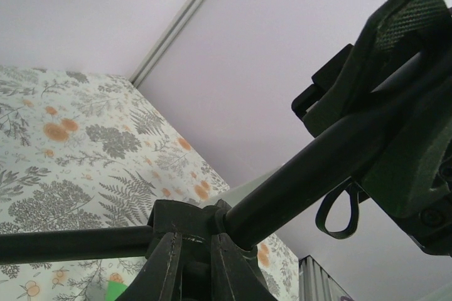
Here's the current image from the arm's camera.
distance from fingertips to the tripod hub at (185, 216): 21 millimetres
